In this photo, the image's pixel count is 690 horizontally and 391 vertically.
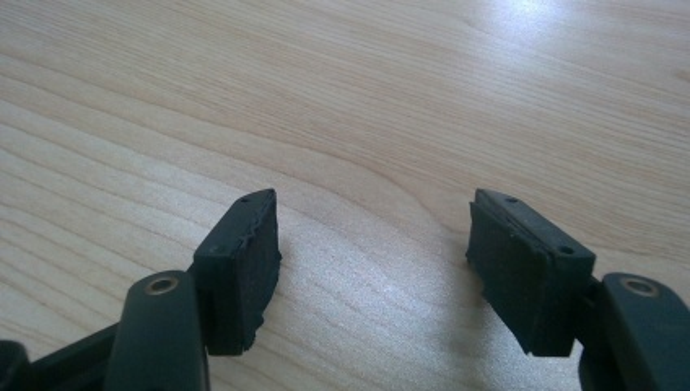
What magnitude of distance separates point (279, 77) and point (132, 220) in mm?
84

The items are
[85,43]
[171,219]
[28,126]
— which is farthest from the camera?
[85,43]

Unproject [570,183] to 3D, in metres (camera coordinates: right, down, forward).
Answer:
(0.084, -0.005, 0.130)

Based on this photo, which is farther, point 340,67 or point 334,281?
point 340,67

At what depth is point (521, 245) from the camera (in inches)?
2.93

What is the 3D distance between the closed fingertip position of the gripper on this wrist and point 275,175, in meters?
0.04

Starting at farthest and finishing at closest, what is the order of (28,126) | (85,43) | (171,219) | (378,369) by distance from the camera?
1. (85,43)
2. (28,126)
3. (171,219)
4. (378,369)

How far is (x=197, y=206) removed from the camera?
125 millimetres

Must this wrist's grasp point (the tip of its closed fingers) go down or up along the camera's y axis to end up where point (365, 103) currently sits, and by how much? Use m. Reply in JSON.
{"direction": "up", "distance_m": 0.048}

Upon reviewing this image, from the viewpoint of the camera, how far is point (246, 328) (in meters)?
0.07

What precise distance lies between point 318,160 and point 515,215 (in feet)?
0.25

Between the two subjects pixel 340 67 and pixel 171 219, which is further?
pixel 340 67

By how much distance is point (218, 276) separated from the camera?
6.3cm

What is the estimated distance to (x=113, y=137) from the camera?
0.14 metres

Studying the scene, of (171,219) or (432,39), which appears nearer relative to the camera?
(171,219)

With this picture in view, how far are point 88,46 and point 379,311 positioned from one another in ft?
0.60

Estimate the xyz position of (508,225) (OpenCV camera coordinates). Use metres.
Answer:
(0.037, 0.007, 0.080)

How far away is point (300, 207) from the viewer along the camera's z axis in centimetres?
12.5

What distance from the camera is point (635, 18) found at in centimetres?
18.1

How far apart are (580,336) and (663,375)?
22 millimetres

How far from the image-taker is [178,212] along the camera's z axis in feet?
0.41

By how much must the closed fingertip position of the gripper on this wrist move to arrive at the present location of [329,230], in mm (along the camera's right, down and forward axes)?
(-14, 3, 8)

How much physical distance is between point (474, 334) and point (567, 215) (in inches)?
2.21

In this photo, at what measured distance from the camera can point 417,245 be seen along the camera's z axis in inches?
4.62

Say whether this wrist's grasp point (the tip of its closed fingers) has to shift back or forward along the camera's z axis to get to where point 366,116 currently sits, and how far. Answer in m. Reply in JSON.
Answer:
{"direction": "forward", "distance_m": 0.034}

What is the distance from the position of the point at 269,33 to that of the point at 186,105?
5.7 centimetres

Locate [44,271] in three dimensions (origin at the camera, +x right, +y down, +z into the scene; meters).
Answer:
(-0.097, 0.024, 0.113)
